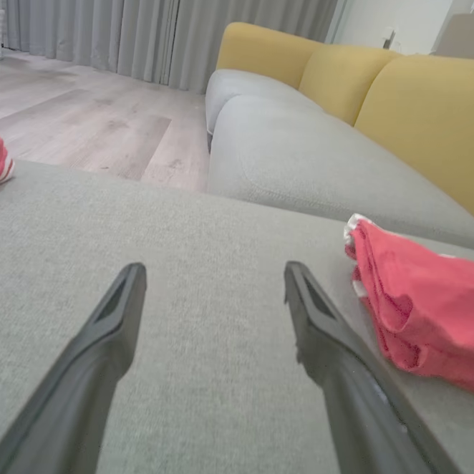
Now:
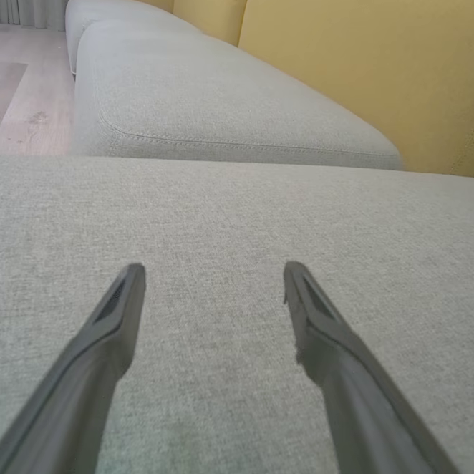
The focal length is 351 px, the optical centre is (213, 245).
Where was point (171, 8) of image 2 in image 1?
[298, 85]
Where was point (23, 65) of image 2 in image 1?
[168, 120]
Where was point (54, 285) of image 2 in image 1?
[245, 260]
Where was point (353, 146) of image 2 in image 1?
[444, 226]
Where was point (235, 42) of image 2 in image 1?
[352, 122]
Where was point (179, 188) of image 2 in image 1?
[304, 229]
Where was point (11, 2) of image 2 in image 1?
[165, 67]
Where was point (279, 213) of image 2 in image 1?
hidden
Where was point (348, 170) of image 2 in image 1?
[429, 241]
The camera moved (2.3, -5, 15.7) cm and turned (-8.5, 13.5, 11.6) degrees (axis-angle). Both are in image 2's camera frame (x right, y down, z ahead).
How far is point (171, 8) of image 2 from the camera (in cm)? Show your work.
Match in image 1: (298, 85)
Lens distortion: too large to triangulate
Estimated depth ≈ 232.8 cm
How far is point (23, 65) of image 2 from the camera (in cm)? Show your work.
Match in image 1: (168, 120)
Lens distortion: too large to triangulate
Estimated depth ≈ 183.8 cm
